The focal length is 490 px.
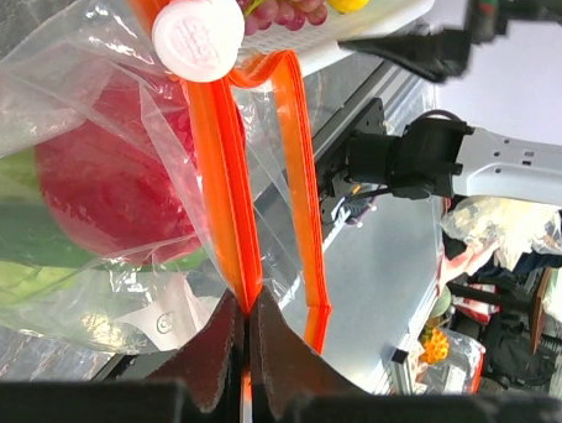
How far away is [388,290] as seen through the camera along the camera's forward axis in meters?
0.85

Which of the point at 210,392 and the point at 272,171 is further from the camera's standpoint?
the point at 272,171

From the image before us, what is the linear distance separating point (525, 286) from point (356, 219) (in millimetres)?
2671

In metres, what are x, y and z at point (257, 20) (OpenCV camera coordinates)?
(-0.018, -0.144, 0.372)

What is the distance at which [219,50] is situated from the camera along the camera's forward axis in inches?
4.28

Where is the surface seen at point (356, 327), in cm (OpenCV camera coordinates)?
(11.8, 18.3, 76.5)

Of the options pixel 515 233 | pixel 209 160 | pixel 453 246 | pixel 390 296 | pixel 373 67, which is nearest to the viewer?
pixel 209 160

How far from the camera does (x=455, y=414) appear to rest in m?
0.03

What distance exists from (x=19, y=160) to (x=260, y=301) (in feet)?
0.61

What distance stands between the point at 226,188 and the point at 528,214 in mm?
915

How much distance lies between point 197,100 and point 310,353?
6.3cm

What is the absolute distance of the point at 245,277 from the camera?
129 mm

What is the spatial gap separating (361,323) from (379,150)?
313 mm

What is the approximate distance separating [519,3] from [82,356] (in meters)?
0.36

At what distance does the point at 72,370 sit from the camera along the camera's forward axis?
0.35 metres

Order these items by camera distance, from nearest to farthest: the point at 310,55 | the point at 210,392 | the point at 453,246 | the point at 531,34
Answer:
the point at 210,392 → the point at 310,55 → the point at 531,34 → the point at 453,246

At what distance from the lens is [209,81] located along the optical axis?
11.2cm

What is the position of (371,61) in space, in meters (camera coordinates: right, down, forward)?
(0.119, -0.199, 0.660)

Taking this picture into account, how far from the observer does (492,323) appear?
367.6 centimetres

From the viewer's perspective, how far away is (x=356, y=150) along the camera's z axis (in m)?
0.61

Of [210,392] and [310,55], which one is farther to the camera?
[310,55]

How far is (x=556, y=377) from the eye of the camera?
361.6 cm
